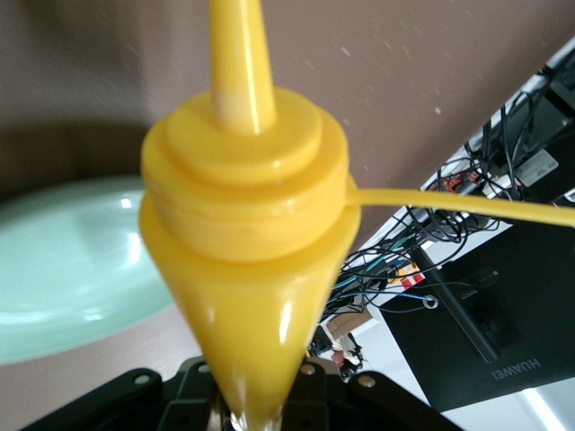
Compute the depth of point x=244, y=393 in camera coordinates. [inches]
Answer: 3.8 inches.
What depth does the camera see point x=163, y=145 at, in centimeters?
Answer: 6.6 centimeters.
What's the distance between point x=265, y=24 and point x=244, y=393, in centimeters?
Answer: 16.0 centimeters.
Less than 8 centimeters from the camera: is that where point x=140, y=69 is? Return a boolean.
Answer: False
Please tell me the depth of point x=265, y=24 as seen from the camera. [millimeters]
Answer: 169 millimeters.
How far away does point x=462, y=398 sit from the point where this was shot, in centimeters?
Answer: 89.9 centimeters.
